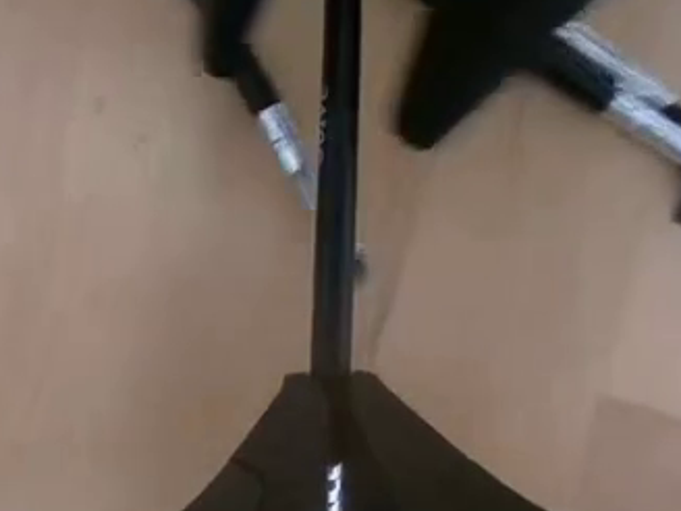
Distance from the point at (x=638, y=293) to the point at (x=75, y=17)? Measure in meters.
0.123 meters

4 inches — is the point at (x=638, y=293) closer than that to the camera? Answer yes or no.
no

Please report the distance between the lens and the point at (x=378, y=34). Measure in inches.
5.3 inches

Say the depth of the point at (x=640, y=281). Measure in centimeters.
14.4 centimeters

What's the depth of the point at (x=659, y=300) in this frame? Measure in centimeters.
14.5 centimeters

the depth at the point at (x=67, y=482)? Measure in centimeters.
11.5 centimeters

